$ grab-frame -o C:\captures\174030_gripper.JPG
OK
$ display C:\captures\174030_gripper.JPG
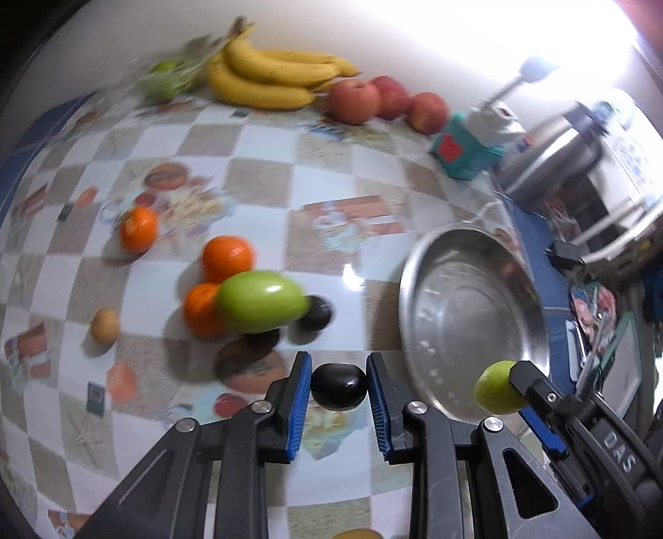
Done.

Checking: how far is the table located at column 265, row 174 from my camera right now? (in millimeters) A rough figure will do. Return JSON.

{"answer_mm": 225}

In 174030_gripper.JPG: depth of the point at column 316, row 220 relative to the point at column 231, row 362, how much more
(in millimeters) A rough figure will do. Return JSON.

{"answer_mm": 61}

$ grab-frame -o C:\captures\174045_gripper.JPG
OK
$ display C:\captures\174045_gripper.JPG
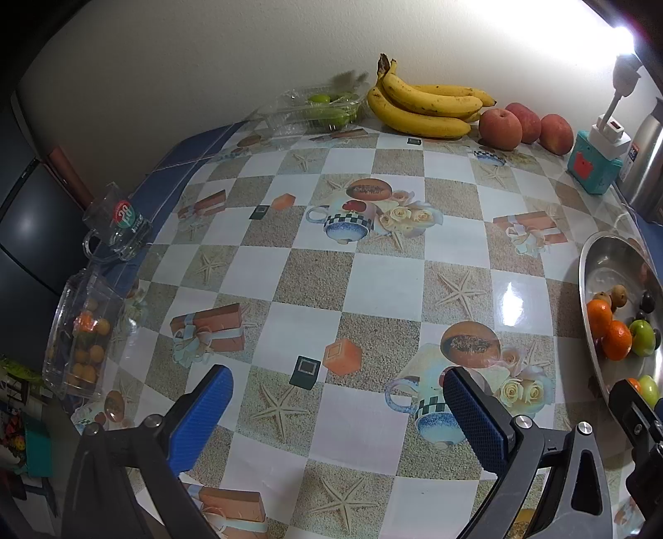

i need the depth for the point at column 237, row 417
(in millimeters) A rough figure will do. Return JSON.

{"answer_mm": 183}

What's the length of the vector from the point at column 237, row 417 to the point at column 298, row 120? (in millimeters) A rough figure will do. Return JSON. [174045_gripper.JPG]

{"answer_mm": 453}

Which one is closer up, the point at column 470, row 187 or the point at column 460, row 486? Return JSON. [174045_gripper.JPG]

{"answer": "point at column 460, row 486"}

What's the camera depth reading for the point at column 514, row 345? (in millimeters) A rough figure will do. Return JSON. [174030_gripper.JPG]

{"answer_mm": 253}

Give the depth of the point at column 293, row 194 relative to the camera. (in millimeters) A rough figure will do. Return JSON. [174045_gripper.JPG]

{"answer_mm": 298}

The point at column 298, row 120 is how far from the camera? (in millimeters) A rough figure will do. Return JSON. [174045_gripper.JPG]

{"answer_mm": 374}

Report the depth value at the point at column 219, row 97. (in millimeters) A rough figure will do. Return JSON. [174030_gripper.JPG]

{"answer_mm": 241}

